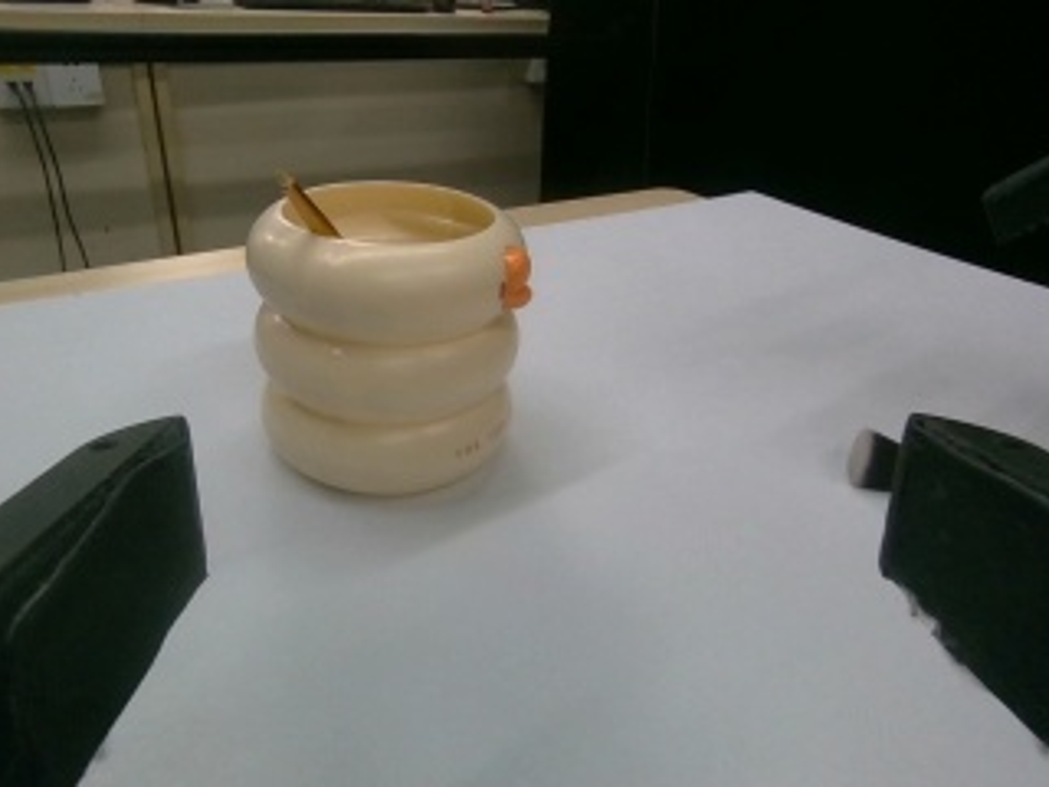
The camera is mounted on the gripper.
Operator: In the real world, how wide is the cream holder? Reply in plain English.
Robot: The physical width of the cream holder comes out to 9.5 centimetres.
